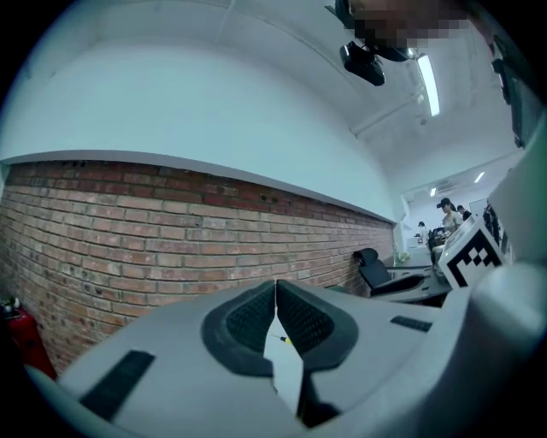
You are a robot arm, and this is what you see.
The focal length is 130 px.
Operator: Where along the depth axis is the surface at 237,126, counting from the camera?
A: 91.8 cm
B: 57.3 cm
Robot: B: 57.3 cm
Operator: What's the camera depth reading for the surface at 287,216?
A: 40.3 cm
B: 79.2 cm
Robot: B: 79.2 cm
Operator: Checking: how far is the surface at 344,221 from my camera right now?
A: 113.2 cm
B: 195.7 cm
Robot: A: 113.2 cm
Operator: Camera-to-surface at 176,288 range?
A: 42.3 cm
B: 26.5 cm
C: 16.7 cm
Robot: A: 42.3 cm
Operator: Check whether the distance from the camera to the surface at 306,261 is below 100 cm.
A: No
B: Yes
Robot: B: Yes
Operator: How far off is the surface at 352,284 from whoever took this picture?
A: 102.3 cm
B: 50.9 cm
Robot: A: 102.3 cm
